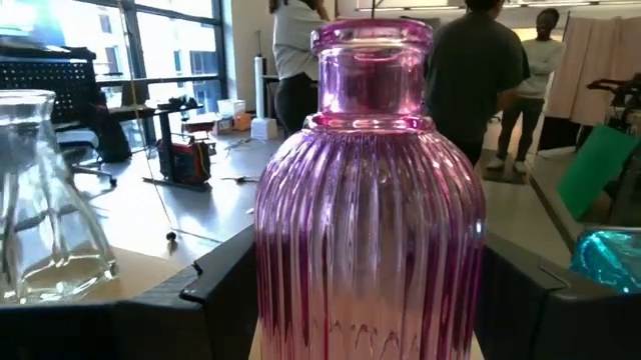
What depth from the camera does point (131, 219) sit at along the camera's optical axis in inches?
94.22

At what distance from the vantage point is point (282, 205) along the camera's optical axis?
0.231ft

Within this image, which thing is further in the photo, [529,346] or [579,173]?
[579,173]

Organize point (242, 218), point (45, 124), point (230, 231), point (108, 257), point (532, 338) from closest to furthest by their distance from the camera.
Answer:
point (532, 338) < point (45, 124) < point (108, 257) < point (230, 231) < point (242, 218)

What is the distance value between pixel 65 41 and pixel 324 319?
4182mm

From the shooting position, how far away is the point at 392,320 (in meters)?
0.066

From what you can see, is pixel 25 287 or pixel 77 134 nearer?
pixel 25 287

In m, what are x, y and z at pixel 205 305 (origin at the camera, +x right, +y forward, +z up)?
(-0.022, 0.058, -0.023)

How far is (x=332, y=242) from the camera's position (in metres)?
0.065

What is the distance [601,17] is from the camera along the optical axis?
12.086 ft

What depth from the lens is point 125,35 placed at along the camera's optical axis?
11.909ft

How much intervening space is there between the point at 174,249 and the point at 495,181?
312.6 centimetres

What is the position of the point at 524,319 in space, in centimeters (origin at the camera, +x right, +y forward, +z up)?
(4.1, 6.7, -2.9)

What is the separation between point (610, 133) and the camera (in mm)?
2724

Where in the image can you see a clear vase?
(40,201)

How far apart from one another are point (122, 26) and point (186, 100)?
1.819m

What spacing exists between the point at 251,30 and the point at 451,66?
425.5cm

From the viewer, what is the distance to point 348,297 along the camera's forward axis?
0.066m
